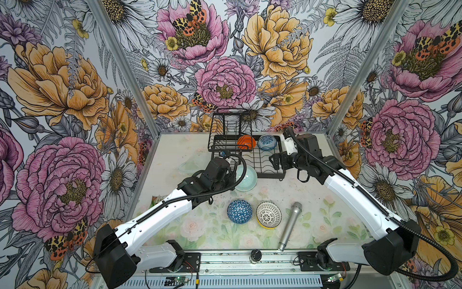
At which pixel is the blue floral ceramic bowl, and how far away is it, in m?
(267, 142), 1.154 m
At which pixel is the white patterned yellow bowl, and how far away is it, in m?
(268, 214), 0.851 m
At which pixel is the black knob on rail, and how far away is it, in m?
(256, 254), 0.686 m
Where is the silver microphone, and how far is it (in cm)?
(297, 207), 86.3 cm
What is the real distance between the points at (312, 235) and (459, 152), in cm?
57.1
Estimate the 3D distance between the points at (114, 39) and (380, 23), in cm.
116.1
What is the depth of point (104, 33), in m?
0.782
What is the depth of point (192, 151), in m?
1.158
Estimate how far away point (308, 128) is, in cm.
126.5
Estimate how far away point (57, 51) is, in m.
0.581
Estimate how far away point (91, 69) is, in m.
0.716
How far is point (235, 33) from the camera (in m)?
0.825
